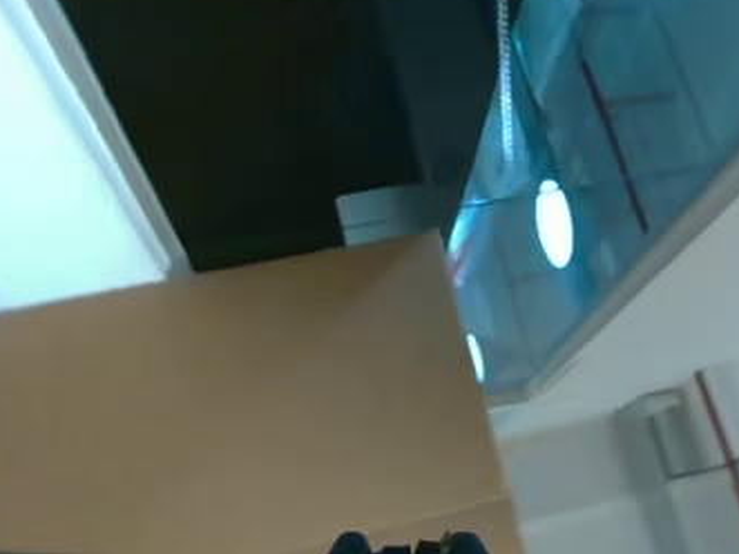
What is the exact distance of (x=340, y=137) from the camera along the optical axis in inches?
34.47

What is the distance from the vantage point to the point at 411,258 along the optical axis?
109.9cm

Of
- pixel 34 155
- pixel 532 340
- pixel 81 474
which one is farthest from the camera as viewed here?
pixel 532 340

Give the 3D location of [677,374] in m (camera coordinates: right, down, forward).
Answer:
(1.190, 0.374, 2.719)

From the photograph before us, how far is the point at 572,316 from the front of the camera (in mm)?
2087

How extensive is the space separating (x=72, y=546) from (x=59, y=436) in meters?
0.147

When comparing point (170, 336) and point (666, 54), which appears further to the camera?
point (666, 54)

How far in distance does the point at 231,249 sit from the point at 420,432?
37.5 centimetres

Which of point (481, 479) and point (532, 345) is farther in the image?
point (532, 345)

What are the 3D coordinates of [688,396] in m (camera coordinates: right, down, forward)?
(1.425, 0.532, 3.134)

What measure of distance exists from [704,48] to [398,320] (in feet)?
2.276

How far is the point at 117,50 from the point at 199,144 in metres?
0.166

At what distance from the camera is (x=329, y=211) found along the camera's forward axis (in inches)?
40.12

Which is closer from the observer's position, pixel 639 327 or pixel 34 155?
pixel 34 155

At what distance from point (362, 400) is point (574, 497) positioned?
2861 millimetres

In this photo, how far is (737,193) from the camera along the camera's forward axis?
4.083 ft

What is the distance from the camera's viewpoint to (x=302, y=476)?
0.974 metres

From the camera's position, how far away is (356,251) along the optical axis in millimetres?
1102

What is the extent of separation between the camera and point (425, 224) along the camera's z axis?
1.116 m

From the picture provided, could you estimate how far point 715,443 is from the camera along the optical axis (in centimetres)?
301.7

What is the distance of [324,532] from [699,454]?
9.016 feet

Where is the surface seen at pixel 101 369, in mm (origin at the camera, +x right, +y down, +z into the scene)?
(-373, 130, 1029)

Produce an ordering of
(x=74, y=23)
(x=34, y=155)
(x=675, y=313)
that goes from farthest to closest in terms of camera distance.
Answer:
(x=675, y=313) > (x=34, y=155) > (x=74, y=23)
